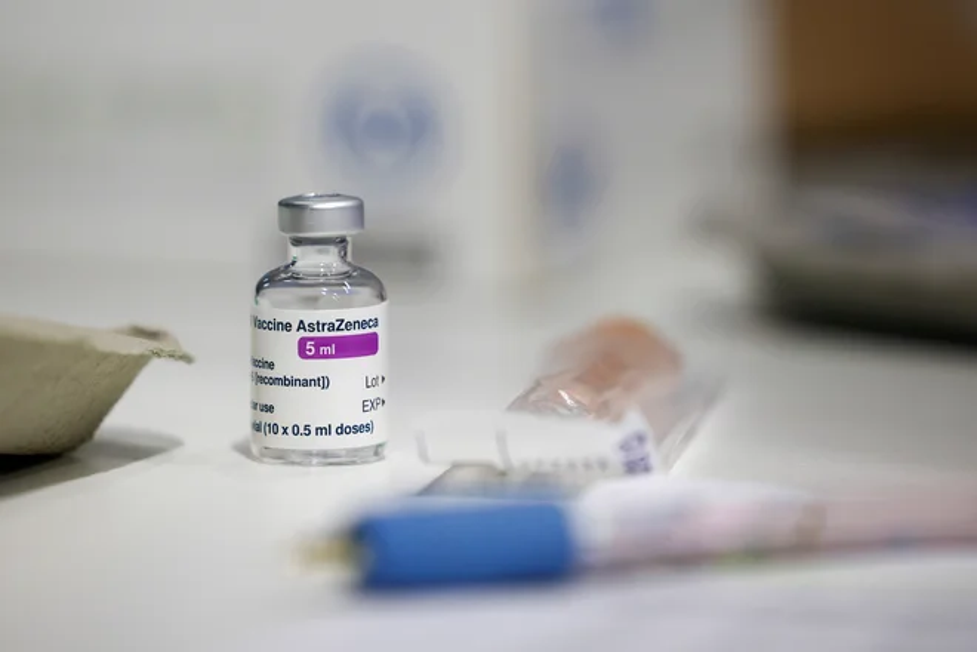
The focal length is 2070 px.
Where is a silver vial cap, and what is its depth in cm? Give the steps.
Position in the image: (320, 215)
Opposite edges: (279, 215), (361, 214)
Span in pixels = sqrt((361 - 279)**2 + (215 - 214)**2) = 82 px
Real span ~ 1.3 cm
Depth = focal length * real span / span in pixels = 2070 * 1.3 / 82 = 32.8 cm
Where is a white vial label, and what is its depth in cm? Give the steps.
Position in the image: (319, 378)
Opposite edges: (308, 449), (330, 310)
Span in pixels = sqrt((330 - 308)**2 + (449 - 310)**2) = 141 px
Real span ~ 2.3 cm
Depth = focal length * real span / span in pixels = 2070 * 2.3 / 141 = 33.8 cm
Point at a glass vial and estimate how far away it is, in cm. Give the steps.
Position in the image: (319, 343)
Opposite edges: (319, 464), (321, 194)
Span in pixels = sqrt((321 - 319)**2 + (464 - 194)**2) = 270 px
Real span ~ 4.4 cm
Depth = focal length * real span / span in pixels = 2070 * 4.4 / 270 = 33.7 cm
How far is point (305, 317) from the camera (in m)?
0.337
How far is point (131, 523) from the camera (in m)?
0.317
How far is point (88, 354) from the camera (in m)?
0.320
